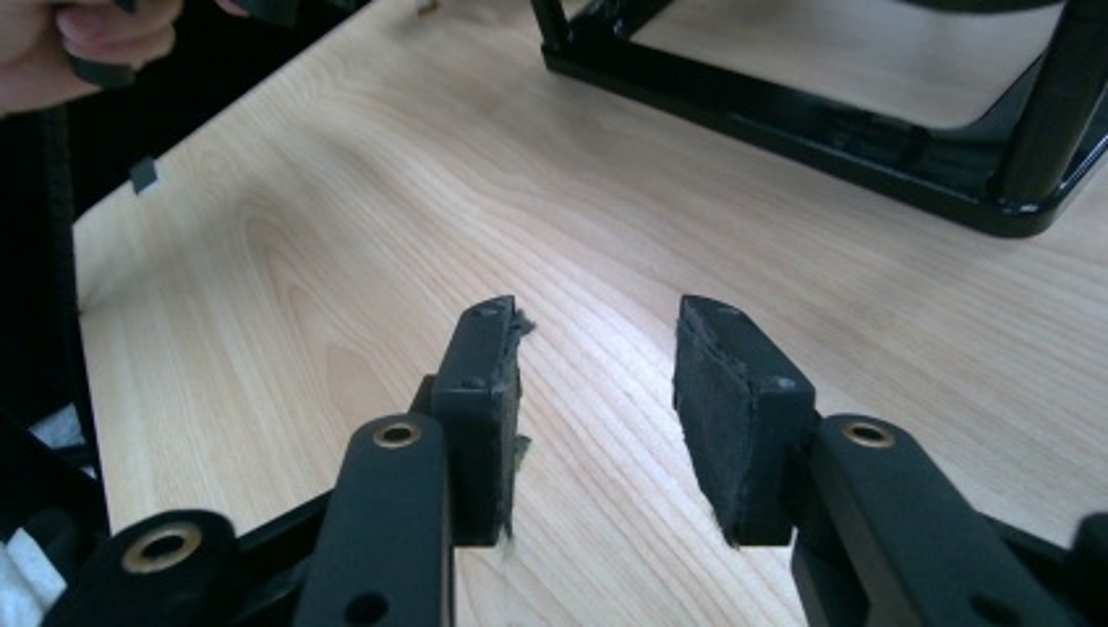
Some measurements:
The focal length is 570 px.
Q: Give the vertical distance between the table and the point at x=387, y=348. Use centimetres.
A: 0.0
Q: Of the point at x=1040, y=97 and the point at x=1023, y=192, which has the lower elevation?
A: point at x=1023, y=192
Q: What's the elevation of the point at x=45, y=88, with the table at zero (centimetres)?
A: 11.5
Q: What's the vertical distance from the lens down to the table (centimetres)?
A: 18.9
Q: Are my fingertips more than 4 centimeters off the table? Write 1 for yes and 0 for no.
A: 1
